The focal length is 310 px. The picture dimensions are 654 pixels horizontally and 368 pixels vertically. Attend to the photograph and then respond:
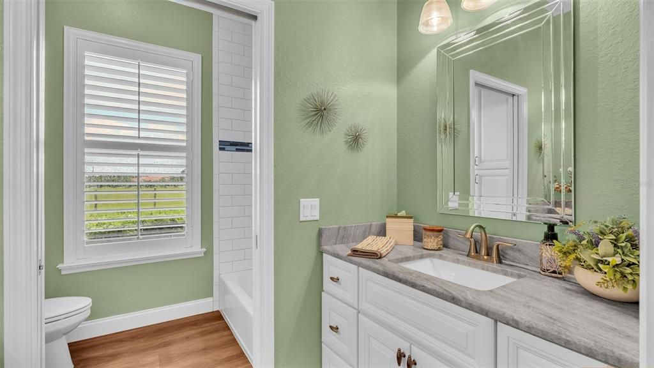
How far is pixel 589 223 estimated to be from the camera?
1.12 meters

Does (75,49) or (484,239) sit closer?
(484,239)

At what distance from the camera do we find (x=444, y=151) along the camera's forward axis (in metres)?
1.68

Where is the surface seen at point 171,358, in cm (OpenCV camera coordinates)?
(-108, 121, 217)

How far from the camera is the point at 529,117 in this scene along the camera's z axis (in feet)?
4.34

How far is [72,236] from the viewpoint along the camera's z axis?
2.37m

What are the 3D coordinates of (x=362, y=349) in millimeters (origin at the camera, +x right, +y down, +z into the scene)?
(158, 740, 1395)

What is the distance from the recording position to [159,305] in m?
2.70

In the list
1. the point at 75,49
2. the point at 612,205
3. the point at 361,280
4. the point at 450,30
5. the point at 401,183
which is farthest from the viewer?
the point at 75,49

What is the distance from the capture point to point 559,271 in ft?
3.80

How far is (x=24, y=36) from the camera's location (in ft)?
3.78

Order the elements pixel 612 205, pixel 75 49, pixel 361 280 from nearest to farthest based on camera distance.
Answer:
pixel 612 205 → pixel 361 280 → pixel 75 49

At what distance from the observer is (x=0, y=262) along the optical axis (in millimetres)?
1130

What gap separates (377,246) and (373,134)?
2.35ft

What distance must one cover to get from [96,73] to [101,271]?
156 centimetres

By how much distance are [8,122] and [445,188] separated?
74.3 inches

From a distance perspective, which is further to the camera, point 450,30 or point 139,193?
point 139,193

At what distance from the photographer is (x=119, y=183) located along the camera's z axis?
8.26 ft

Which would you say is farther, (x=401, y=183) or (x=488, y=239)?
(x=401, y=183)

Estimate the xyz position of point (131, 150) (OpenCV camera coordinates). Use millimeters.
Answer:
(-1600, -275, 2561)

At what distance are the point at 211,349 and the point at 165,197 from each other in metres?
1.29

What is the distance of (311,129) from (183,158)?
159cm

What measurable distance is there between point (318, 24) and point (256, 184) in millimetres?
955
